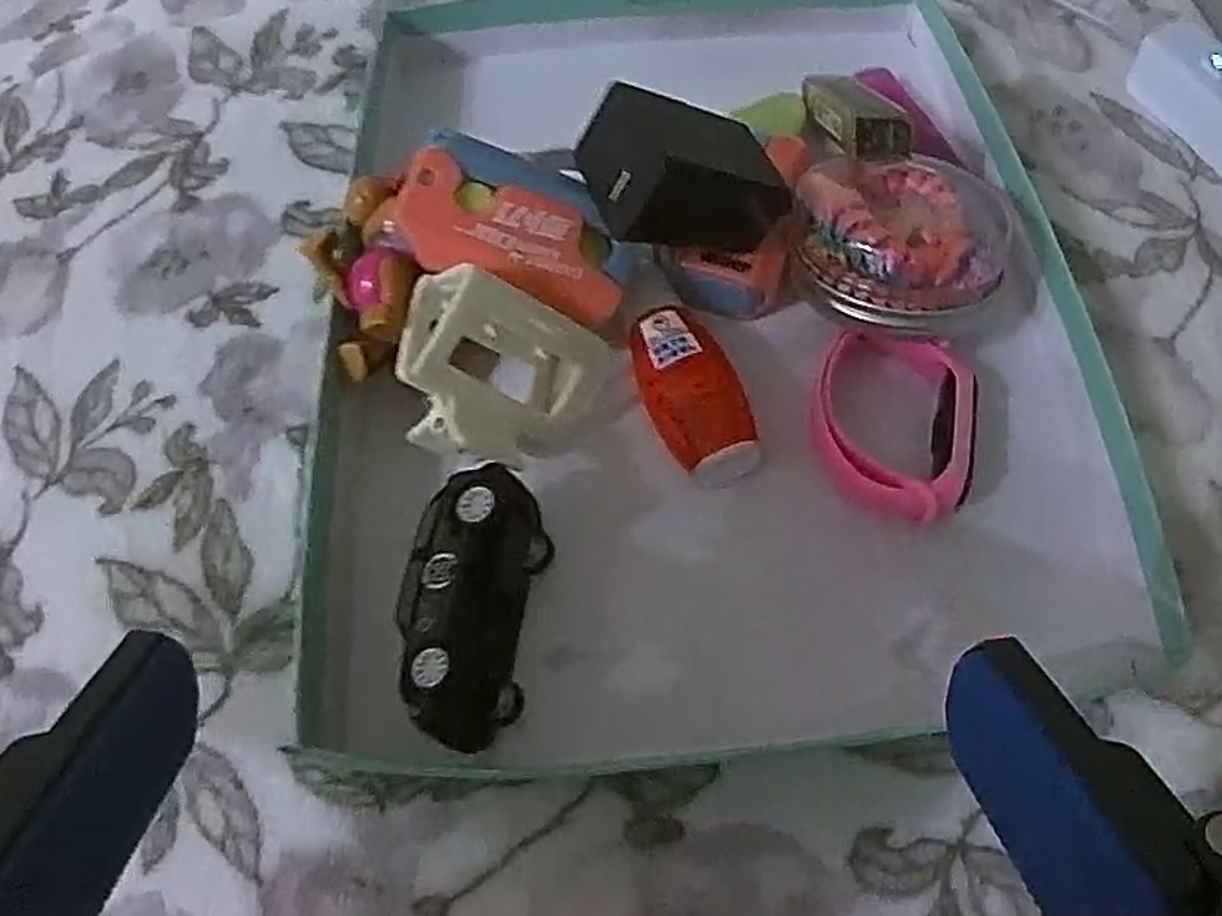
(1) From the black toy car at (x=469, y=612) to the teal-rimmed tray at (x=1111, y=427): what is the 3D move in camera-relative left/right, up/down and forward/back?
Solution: 18.1 centimetres right; 4.2 centimetres up; 1.6 centimetres forward
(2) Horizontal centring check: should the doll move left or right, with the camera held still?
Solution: Right
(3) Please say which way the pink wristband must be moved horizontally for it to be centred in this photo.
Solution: Left
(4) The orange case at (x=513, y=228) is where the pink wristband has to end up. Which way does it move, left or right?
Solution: Left
